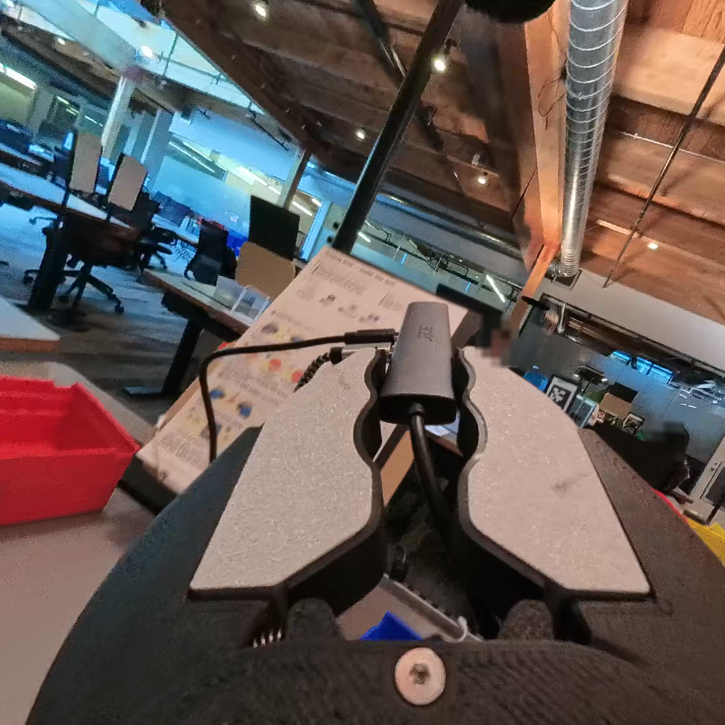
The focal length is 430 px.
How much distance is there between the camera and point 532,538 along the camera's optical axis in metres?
0.066

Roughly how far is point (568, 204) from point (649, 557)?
4.609 m

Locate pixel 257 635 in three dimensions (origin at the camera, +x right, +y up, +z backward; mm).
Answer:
(-14, -38, -60)

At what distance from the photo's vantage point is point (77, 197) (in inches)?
158.62

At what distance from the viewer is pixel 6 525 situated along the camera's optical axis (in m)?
0.568

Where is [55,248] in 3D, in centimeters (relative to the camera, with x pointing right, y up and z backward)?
(-209.1, 77.9, -336.3)

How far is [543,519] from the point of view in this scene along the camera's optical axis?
0.225 ft

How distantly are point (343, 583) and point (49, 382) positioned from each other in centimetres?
79.8

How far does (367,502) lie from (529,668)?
0.118 feet

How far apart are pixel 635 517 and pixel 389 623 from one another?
0.513 meters

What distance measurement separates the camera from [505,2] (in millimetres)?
991

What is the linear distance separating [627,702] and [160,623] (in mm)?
60

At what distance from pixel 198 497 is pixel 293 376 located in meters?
0.568

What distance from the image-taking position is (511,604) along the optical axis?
6.6cm

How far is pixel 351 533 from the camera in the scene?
71mm

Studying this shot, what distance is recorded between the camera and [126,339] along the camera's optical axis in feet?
11.555

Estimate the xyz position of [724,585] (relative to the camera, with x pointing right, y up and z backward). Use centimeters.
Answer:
(5.4, -3.4, -5.5)

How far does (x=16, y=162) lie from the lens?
3989 millimetres
